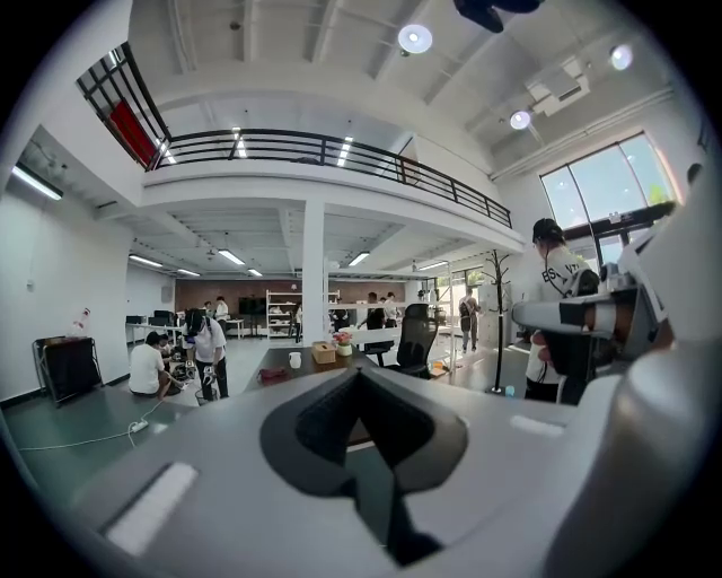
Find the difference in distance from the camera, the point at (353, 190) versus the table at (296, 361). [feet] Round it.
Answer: 3 feet
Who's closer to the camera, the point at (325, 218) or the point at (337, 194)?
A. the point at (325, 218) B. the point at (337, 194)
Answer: B. the point at (337, 194)
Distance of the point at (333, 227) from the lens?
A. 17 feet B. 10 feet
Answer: B. 10 feet
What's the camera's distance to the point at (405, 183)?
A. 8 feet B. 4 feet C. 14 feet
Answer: A. 8 feet
